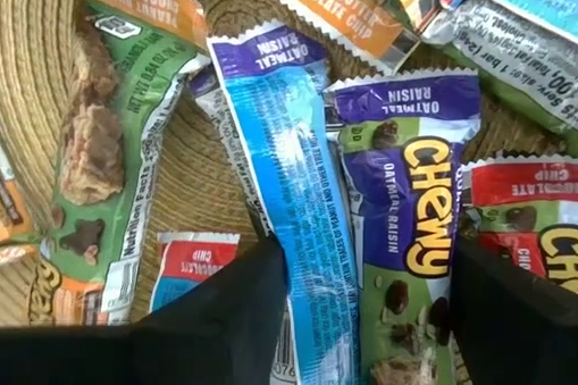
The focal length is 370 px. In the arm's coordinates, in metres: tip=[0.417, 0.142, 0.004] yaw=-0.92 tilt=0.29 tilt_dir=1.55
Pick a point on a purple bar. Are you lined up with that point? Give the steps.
Purple bar: at (407, 222)
Where the gripper would land: (362, 243)
Error right in the picture ≈ 0.013 m
Error up in the picture ≈ 0.012 m
Picture right, in the arm's axes = (cos(yaw), sin(yaw)) = (cos(-0.92), sin(-0.92)) = (0.606, -0.796)
Picture up, in the arm's axes = (-sin(yaw), cos(yaw)) = (0.796, 0.606)
Move = error right × picture right + error up × picture up = 0.013 × (0.606, -0.796) + 0.012 × (0.796, 0.606) = (0.017, -0.003) m
Target = tip + move = (0.417, 0.142) + (0.017, -0.003) = (0.434, 0.139) m
Length of the move = √(0.017² + (-0.003)²) = 0.017 m
Lined up (within 0.02 m)? 0.017 < 0.02, so yes
